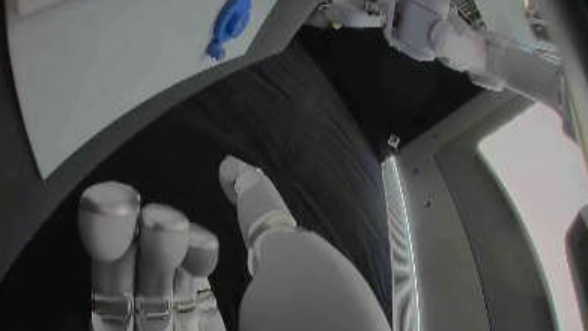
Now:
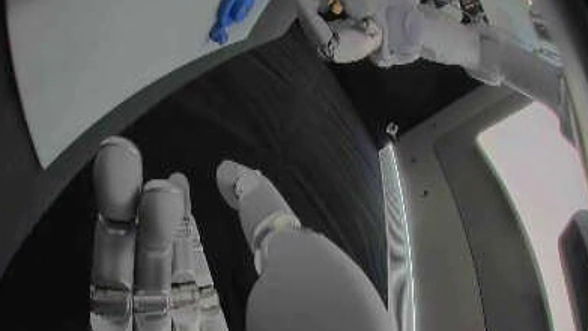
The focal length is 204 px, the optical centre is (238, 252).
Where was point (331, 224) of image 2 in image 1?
[334, 239]
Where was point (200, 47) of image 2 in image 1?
[198, 63]
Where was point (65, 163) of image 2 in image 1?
[64, 175]
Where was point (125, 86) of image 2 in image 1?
[123, 101]
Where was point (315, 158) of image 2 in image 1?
[317, 173]
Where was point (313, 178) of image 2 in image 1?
[315, 192]
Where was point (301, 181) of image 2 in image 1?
[303, 196]
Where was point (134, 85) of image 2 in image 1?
[132, 99]
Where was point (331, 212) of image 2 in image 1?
[334, 227]
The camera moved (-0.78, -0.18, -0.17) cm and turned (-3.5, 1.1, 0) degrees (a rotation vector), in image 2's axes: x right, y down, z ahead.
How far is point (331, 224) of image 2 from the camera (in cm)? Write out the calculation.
Same point in image 1: (334, 239)
Lens distortion: too large to triangulate
Depth by eye ≈ 125.4 cm
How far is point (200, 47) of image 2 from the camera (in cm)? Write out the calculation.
Same point in image 1: (198, 63)
Lens distortion: too large to triangulate
Depth by eye ≈ 21.9 cm
